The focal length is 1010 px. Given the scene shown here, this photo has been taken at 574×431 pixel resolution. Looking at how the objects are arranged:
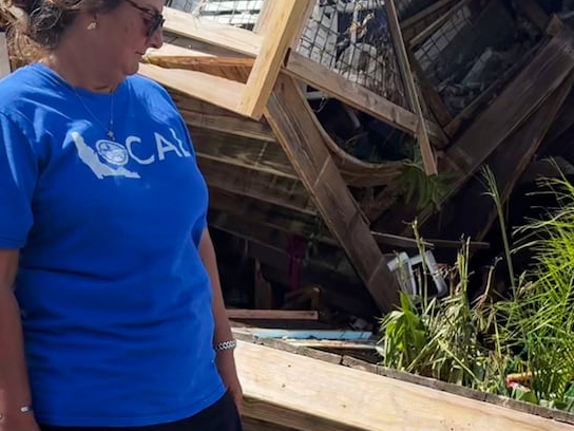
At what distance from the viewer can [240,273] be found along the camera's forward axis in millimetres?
7314

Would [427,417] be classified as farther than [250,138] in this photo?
No

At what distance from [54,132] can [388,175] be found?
4.13 meters

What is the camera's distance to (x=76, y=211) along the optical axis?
6.29ft

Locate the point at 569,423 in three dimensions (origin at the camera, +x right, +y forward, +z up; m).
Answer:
(0.85, 3.05, -0.63)

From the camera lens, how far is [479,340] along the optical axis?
416 cm

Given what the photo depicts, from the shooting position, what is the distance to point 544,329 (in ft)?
13.1

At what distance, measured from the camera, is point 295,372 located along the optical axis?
3236 millimetres

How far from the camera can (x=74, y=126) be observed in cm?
196

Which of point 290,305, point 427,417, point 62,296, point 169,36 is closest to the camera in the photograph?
point 62,296

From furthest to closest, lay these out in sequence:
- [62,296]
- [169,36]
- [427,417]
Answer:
[169,36]
[427,417]
[62,296]

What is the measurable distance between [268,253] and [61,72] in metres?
4.97

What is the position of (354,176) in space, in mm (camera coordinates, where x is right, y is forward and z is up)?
(371, 5676, 212)

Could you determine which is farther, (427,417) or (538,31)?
(538,31)

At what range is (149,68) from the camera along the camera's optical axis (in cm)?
503

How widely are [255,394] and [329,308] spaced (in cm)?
346

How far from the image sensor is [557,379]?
3.90 meters

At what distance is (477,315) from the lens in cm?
409

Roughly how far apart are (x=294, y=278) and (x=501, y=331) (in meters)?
2.87

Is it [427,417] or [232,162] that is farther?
[232,162]

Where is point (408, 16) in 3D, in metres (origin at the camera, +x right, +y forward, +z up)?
(0.83, 7.02, 1.35)

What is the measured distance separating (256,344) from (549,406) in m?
1.22

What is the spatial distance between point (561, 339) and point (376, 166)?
2027mm
